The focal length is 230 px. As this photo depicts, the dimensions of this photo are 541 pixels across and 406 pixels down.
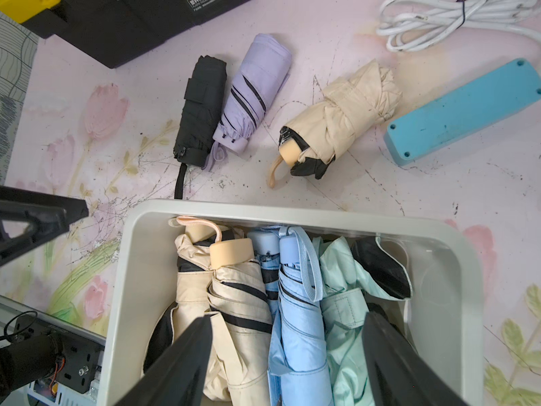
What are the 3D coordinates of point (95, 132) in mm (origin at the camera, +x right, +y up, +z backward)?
(-343, 130, -469)

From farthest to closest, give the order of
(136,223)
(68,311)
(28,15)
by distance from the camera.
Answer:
(68,311) > (28,15) > (136,223)

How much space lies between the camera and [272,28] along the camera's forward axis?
1.211 ft

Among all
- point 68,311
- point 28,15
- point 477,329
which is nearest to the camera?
point 477,329

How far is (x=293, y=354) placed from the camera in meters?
0.19

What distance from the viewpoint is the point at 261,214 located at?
0.19 metres

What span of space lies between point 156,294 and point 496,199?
0.40 m

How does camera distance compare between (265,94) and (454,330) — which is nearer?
(454,330)

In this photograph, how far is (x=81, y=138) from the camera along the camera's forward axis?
480 millimetres

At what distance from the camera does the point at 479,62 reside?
0.27m

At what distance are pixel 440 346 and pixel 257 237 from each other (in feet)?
0.63

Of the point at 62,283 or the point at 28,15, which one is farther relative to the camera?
the point at 62,283

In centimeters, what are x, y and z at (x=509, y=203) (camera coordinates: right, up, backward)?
(28.0, -0.1, -24.7)

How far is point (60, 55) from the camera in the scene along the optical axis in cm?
52.8

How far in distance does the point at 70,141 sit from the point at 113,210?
7.32 inches

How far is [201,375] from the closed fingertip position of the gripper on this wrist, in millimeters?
36

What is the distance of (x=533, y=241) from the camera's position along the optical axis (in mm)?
237

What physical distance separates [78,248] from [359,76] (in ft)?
1.79

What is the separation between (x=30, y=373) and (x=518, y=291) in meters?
0.68

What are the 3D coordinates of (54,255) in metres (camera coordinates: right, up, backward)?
(-0.414, -0.094, -0.467)

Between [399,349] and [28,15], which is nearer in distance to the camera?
[399,349]

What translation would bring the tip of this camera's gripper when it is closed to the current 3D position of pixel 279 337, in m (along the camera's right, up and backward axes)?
(0.002, -0.064, -0.110)

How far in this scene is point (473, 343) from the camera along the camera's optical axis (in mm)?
133

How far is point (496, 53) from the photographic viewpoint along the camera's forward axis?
0.868 feet

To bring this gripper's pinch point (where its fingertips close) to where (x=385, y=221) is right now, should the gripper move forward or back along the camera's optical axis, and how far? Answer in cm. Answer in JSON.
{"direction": "forward", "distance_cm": 6.1}

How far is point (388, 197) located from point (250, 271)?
0.20m

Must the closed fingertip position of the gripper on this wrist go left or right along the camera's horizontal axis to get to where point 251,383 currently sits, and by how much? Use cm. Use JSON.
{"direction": "left", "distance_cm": 2.3}
